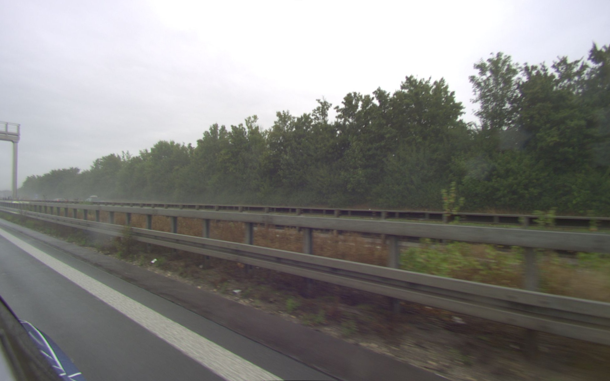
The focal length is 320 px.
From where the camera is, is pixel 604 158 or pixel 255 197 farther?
pixel 255 197

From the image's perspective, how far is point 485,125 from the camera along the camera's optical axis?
26250 millimetres

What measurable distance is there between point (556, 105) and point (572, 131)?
2.65 metres

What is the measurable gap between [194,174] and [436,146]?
40589 mm

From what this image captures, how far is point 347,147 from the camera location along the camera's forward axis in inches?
1392

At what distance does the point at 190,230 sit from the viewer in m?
9.69

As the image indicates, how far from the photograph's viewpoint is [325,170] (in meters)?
36.6

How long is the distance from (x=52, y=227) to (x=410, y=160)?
2607 cm

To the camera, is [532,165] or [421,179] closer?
[532,165]

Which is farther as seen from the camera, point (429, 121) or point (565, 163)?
point (429, 121)

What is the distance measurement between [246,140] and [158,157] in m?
27.1

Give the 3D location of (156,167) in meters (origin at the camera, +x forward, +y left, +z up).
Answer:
(64.10, 29.15, 4.31)

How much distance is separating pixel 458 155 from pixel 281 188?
22045 mm

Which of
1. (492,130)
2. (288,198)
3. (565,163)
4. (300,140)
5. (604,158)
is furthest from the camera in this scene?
(300,140)

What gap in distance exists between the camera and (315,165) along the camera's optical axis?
37.7 meters

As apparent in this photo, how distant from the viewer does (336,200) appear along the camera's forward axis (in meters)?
33.6

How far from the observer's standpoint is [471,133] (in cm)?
2963

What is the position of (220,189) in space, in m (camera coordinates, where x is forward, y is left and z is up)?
(49.69, 12.60, 0.07)

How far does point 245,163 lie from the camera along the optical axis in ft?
152

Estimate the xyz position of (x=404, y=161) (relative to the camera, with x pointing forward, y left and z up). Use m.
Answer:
(29.50, -9.68, 2.50)

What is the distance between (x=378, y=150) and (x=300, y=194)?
11.2 metres

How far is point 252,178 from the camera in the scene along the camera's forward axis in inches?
1752

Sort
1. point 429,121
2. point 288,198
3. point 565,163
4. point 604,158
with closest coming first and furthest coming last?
point 604,158 → point 565,163 → point 429,121 → point 288,198
